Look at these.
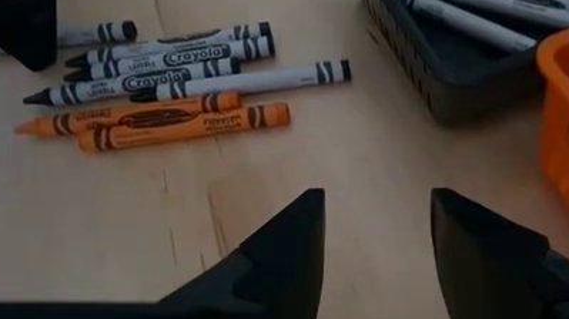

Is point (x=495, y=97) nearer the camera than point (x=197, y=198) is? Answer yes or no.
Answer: Yes.
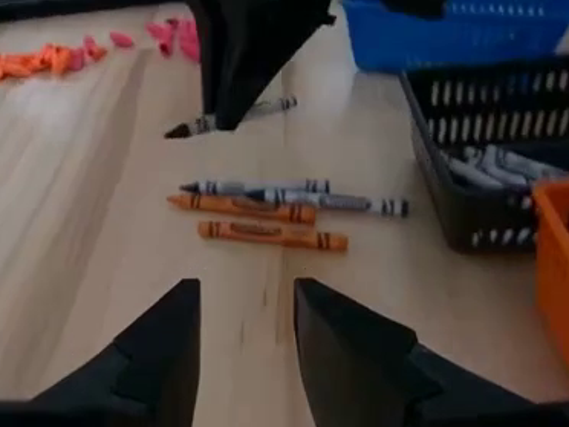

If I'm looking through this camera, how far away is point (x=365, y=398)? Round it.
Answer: 3 inches.
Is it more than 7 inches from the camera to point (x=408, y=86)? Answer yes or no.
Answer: Yes.
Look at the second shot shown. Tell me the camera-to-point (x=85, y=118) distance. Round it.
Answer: 15 inches.
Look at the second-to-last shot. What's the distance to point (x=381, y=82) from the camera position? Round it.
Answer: 7 inches.
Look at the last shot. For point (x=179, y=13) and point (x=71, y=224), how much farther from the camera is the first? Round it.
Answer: 9 inches.
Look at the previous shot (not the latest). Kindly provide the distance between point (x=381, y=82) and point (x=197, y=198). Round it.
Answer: 3 inches.
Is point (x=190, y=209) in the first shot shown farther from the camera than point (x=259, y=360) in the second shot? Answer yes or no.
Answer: No.
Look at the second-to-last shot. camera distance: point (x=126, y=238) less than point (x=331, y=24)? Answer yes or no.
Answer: Yes.
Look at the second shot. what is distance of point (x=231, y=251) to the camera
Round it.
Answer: 11 inches.
